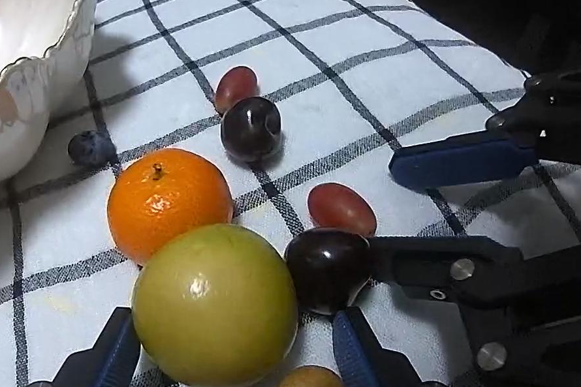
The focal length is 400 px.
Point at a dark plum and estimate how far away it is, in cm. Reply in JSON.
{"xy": [328, 268], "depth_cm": 11.4}
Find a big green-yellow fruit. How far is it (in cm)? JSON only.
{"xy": [215, 305], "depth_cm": 9.9}
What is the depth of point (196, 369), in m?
0.10
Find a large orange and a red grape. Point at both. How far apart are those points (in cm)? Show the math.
Large orange: at (169, 204), depth ≈ 12.8 cm
Red grape: at (341, 209), depth ≈ 13.7 cm
Offset in the image plane ≈ 5.8 cm
Depth offset = 13.7 - 12.8 = 0.9 cm
Straight-line distance = sqrt(offset in the image plane^2 + depth offset^2) = sqrt(5.8^2 + 0.9^2) = 5.9 cm
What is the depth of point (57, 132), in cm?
20.7
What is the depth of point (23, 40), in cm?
25.6
